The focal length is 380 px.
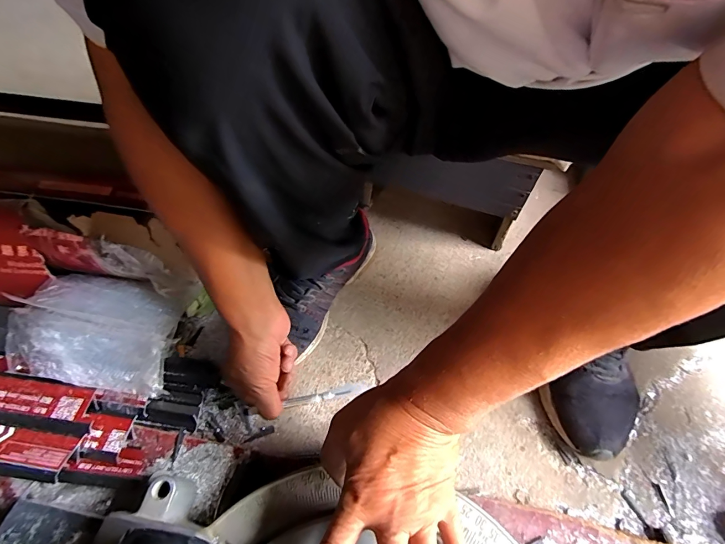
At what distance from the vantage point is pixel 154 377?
39.3 cm

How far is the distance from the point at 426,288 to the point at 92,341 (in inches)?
17.44

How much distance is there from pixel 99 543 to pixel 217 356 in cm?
24.1

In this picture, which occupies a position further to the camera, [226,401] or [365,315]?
[365,315]

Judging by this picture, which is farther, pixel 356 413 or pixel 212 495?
pixel 212 495

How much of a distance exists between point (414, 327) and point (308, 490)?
0.913 ft

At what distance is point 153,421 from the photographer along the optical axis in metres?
0.441

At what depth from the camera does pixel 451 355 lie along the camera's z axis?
0.260 m

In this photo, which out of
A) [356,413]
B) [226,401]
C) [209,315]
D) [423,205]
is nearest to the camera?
[356,413]

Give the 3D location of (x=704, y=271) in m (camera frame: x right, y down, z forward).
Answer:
(0.154, 0.000, 0.172)

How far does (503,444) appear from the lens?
46.5cm

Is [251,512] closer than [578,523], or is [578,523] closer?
[251,512]

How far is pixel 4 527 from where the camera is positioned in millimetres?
315

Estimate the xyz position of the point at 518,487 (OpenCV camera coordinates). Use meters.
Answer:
(0.183, 0.255, 0.434)

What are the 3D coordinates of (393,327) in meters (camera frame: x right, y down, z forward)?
(0.046, 0.084, 0.557)

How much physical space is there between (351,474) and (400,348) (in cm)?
27.0

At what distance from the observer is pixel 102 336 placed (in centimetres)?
37.6

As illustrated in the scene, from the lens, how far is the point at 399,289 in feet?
1.969

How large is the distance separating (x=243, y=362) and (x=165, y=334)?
9.6 centimetres

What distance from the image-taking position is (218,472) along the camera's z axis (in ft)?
1.302

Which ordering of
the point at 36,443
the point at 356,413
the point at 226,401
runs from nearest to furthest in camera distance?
the point at 356,413 < the point at 36,443 < the point at 226,401

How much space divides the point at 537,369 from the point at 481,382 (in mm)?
35

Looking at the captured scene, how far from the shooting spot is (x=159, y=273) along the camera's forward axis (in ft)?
1.426
